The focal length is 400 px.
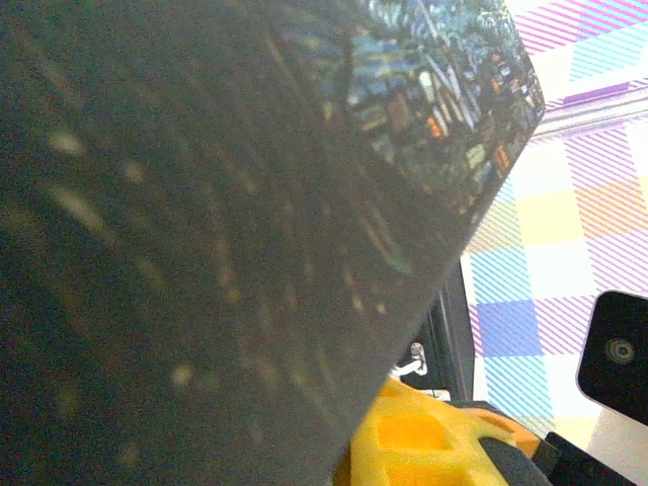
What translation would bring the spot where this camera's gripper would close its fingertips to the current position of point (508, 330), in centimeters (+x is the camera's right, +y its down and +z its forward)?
(30.8, 10.5, 54.7)

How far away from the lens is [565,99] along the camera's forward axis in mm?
642

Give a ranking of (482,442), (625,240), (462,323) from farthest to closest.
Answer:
(625,240) > (462,323) > (482,442)

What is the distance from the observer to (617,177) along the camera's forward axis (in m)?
0.627

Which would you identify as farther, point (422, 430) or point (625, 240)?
point (625, 240)

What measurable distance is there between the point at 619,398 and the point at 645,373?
1.3 centimetres

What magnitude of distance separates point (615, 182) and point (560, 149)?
0.099m

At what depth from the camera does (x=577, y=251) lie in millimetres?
626

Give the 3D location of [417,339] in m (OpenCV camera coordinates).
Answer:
(0.104, 0.100, 0.417)

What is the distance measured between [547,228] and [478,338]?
0.706 feet

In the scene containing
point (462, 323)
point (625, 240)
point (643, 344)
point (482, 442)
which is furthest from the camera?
point (625, 240)

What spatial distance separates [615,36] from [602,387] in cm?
57.0

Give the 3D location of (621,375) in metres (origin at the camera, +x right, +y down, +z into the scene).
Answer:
(0.108, 0.047, 0.140)

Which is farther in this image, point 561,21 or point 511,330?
point 511,330

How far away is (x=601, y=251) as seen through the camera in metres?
0.612

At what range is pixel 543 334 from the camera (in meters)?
0.619

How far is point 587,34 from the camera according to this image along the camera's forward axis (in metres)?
0.512

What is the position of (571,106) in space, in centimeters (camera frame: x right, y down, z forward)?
(41.8, -22.7, 64.8)

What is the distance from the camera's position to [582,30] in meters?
0.504

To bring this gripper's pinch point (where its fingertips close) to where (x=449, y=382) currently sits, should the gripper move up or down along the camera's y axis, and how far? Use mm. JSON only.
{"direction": "down", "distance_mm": 109}

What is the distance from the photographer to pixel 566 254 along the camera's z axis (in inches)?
24.89

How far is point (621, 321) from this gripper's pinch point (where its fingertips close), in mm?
119

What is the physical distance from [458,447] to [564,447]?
11.5cm

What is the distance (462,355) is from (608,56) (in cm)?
47.1

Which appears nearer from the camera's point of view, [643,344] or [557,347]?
[643,344]

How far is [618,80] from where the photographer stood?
1.959ft

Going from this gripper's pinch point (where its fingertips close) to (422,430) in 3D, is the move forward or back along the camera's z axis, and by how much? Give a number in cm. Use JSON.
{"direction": "back", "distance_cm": 2.3}
